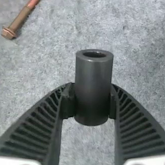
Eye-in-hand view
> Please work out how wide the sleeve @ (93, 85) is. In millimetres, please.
20 mm.
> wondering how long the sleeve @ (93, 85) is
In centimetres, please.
4.2 cm.
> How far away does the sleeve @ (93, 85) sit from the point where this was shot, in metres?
0.117 m.
